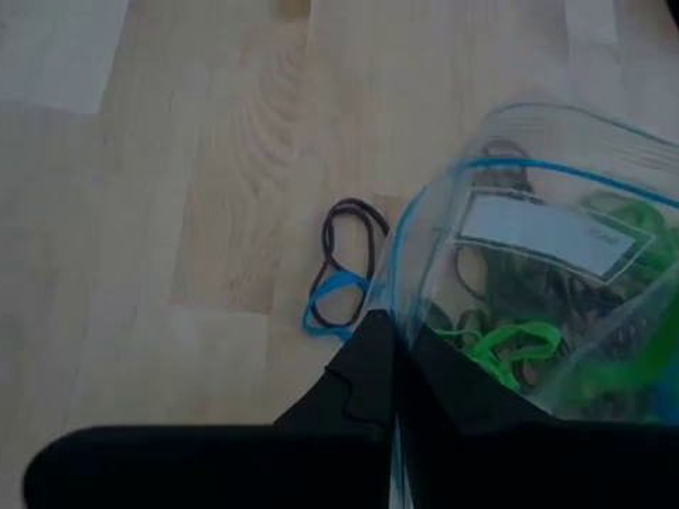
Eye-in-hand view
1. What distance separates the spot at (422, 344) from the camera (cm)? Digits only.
8.5
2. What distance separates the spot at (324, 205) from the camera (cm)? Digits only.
21.8
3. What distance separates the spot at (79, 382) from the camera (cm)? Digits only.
17.1
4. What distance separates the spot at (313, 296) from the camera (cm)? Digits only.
20.4
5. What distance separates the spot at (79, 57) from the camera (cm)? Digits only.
20.4
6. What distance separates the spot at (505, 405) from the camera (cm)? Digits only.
6.2
